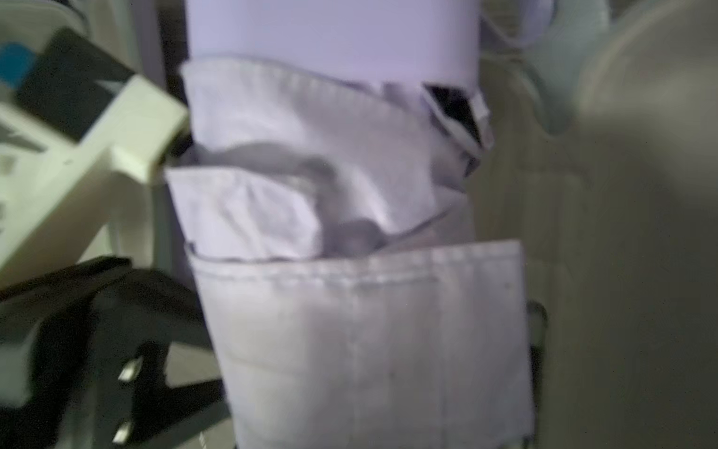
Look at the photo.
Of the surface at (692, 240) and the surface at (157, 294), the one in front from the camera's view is the surface at (692, 240).
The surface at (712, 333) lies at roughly 8 centimeters from the camera.
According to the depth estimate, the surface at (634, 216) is 9 centimeters from the camera.
